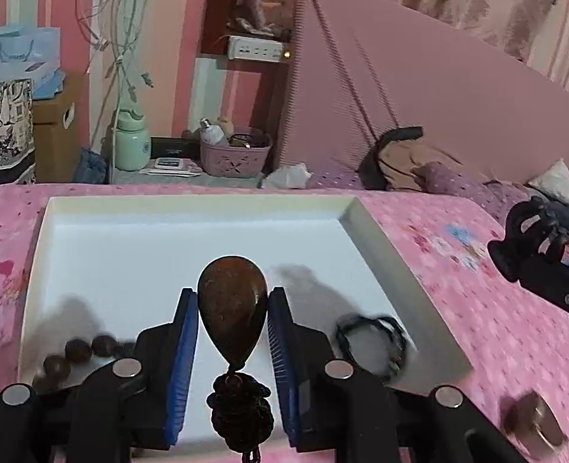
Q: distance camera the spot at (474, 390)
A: 276 mm
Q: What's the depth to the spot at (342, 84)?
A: 932 mm
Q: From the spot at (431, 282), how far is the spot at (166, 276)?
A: 270 mm
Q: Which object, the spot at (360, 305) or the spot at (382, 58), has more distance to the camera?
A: The spot at (382, 58)
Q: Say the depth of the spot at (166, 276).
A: 298 mm
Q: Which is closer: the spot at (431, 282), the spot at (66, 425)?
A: The spot at (66, 425)
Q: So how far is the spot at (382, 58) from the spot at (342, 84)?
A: 157 mm
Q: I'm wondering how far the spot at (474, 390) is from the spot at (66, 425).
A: 325 mm
